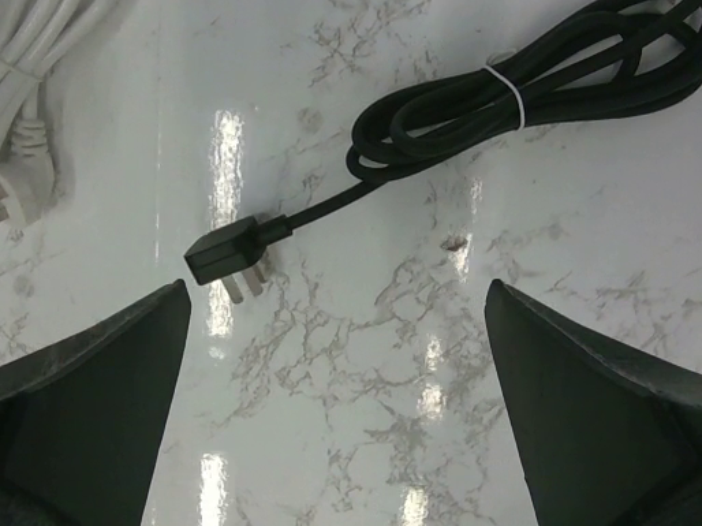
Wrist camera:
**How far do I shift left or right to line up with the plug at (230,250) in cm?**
5.0 cm to the left

